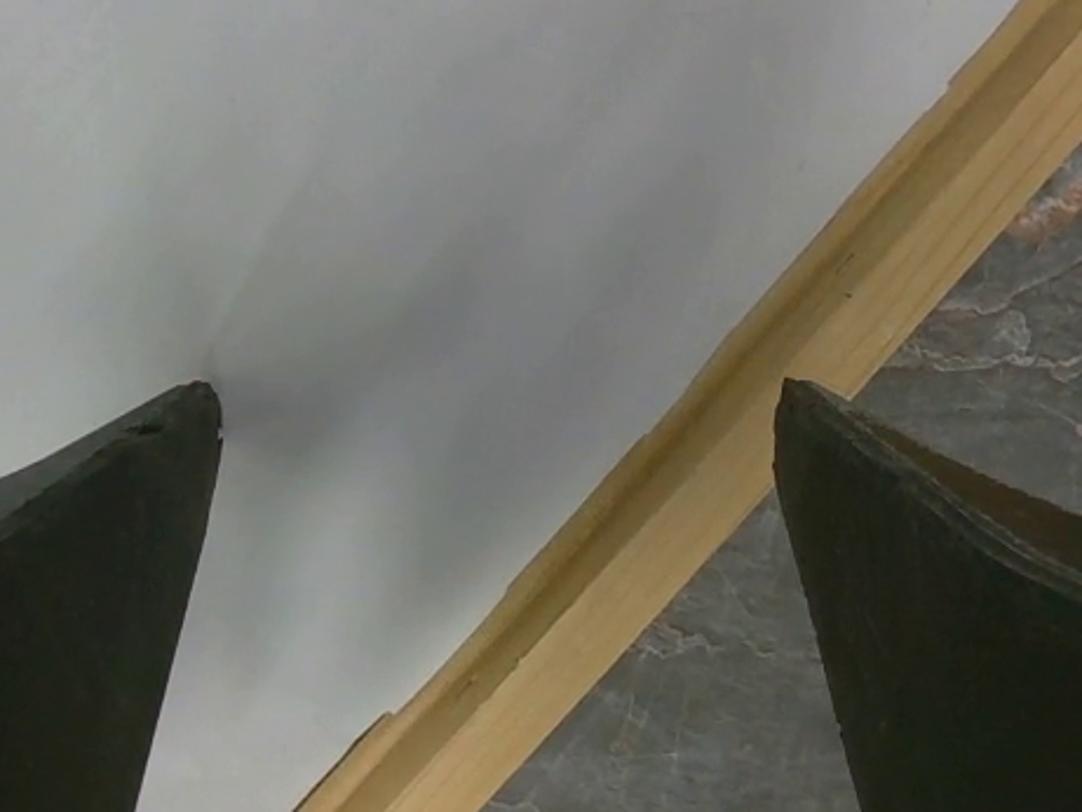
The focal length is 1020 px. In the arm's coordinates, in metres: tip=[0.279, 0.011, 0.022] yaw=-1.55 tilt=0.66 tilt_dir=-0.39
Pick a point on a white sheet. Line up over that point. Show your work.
White sheet: pixel (320, 59)
Going straight down, the gripper lands at: (464, 365)
Gap right in the image ≈ -0.021 m
Gap up in the image ≈ 0.049 m
Image right, in the arm's axes = (cos(yaw), sin(yaw)) = (cos(-1.55), sin(-1.55)) = (0.021, -1.000)
Image up, in the arm's axes = (-sin(yaw), cos(yaw)) = (1.000, 0.021)
Move = gap right × image right + gap up × image up = -0.021 × (0.021, -1.000) + 0.049 × (1.000, 0.021) = (0.049, 0.022) m
New position = tip + move = (0.279, 0.011) + (0.049, 0.022) = (0.328, 0.033) m
Distance to move = √(0.049² + 0.022²) = 0.054 m
Lined up already (within 0.02 m)? 0.054 ≥ 0.02, so no
